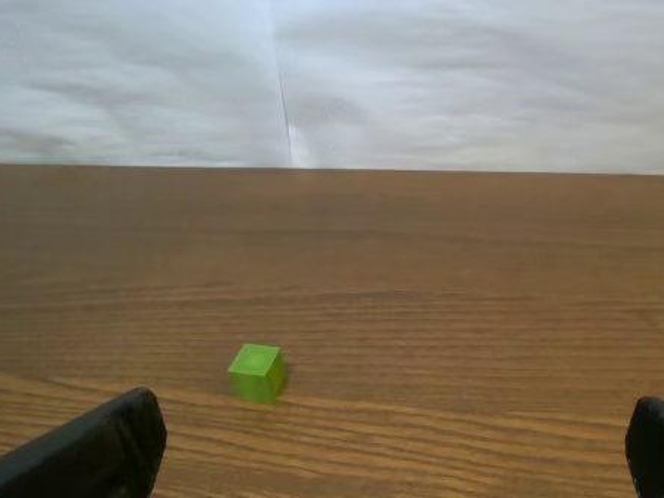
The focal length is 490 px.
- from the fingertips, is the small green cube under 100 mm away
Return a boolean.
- false
